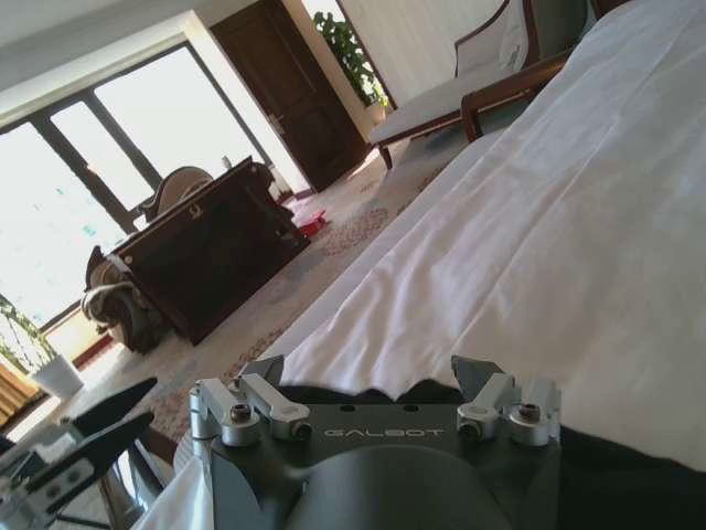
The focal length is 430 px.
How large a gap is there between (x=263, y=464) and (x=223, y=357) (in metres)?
2.654

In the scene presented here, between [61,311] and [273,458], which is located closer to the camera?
[273,458]

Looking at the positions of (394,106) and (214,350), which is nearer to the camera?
(214,350)

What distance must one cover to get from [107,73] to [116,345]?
2752 mm

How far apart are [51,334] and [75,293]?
0.434m

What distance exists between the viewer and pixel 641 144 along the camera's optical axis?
518 mm

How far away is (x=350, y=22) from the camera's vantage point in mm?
4130

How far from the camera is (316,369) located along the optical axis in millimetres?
522

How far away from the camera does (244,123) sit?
5068 millimetres

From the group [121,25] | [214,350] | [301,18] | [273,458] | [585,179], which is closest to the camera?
[273,458]

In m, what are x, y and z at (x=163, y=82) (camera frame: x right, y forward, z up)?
(-2.010, 4.676, 2.044)

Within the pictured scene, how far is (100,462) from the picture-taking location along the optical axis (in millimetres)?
231

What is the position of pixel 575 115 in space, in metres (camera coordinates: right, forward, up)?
(0.383, 0.720, 0.259)

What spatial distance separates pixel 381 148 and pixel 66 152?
3078 millimetres

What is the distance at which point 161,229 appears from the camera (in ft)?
10.009

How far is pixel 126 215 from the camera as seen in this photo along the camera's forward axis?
448.0cm

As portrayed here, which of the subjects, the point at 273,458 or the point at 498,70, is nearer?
the point at 273,458

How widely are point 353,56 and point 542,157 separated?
504.5cm

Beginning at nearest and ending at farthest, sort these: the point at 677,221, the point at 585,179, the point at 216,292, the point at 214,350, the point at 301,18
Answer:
the point at 677,221, the point at 585,179, the point at 214,350, the point at 216,292, the point at 301,18

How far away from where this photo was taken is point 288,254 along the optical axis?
3514mm

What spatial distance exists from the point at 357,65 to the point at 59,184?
11.491ft

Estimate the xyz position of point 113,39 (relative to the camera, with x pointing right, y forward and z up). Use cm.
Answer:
(-214.2, 389.6, 210.1)

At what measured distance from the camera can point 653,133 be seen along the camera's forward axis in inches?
20.53
